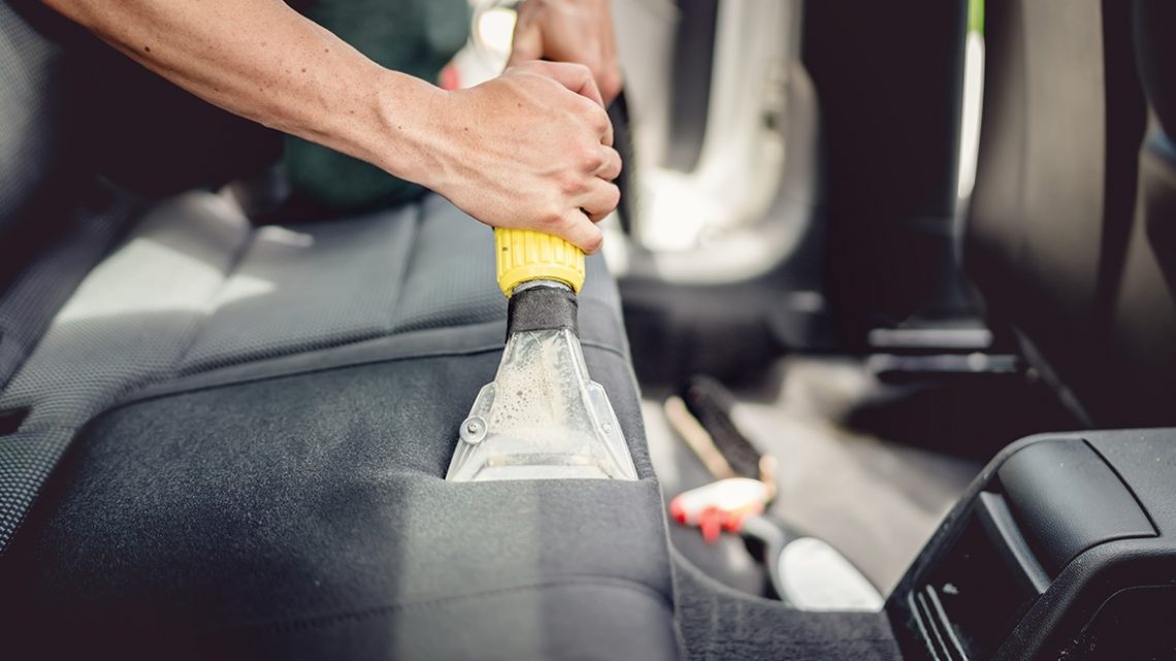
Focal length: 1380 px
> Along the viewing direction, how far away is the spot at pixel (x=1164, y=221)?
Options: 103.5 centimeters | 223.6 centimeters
103.5 centimeters
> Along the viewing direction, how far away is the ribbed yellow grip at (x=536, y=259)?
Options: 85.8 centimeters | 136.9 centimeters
85.8 centimeters
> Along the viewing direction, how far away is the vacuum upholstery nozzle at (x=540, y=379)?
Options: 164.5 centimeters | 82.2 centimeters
82.2 centimeters
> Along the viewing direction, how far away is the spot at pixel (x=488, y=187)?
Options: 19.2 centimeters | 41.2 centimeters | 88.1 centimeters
88.1 centimeters
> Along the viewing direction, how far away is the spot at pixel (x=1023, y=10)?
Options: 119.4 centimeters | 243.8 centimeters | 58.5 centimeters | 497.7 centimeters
119.4 centimeters
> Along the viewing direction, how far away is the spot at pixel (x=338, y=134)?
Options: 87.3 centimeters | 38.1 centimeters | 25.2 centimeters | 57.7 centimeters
87.3 centimeters
